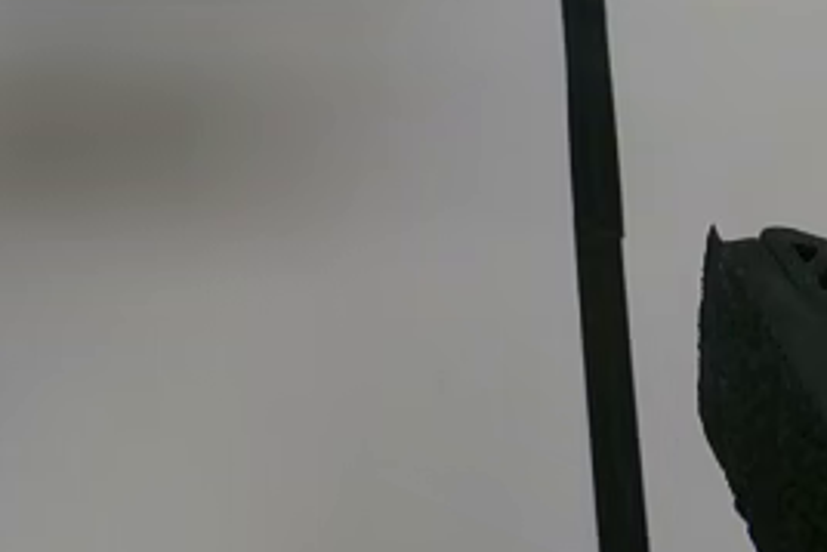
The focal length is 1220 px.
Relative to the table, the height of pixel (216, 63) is 0.0 centimetres.
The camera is 43.1 centimetres above the table.
